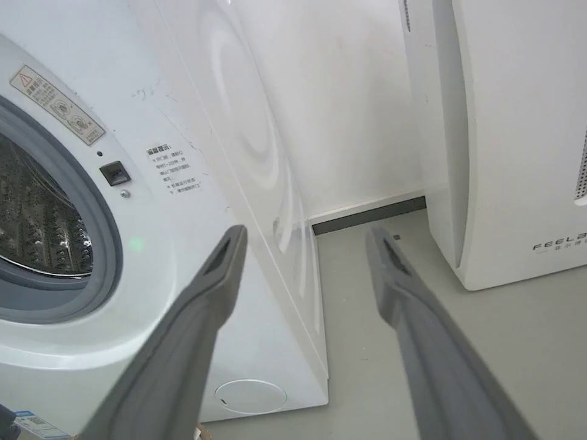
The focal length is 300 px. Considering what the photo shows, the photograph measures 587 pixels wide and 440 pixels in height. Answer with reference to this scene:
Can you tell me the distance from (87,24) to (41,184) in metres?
0.665

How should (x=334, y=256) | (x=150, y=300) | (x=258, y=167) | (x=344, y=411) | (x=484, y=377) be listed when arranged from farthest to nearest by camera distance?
(x=334, y=256)
(x=344, y=411)
(x=258, y=167)
(x=150, y=300)
(x=484, y=377)

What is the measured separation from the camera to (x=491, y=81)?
36.4 cm

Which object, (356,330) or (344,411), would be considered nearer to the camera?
(344,411)

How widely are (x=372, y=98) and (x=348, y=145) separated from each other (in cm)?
12.8

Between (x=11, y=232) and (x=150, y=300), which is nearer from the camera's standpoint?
(x=150, y=300)

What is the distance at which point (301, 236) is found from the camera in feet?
2.158

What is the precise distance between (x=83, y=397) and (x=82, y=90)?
510 mm

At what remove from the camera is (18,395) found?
19.98 inches

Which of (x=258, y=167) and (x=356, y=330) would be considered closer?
(x=258, y=167)

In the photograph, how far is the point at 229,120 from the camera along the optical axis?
371mm

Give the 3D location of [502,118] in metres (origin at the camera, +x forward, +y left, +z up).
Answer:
(0.387, -0.278, 0.136)

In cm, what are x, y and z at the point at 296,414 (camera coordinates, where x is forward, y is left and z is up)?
(52.2, -0.6, -33.9)

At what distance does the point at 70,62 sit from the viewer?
22.9 cm

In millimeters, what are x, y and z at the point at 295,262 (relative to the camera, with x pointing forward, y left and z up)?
(527, -4, -74)

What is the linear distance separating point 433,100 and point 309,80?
1.118 ft

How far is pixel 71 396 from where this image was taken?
49.9 cm

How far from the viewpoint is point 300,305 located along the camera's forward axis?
457 millimetres

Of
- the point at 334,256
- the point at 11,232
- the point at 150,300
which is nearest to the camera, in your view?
the point at 150,300

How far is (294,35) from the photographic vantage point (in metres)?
0.662

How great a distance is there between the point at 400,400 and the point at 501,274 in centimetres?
30.3

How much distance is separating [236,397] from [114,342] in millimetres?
205

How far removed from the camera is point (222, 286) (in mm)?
83
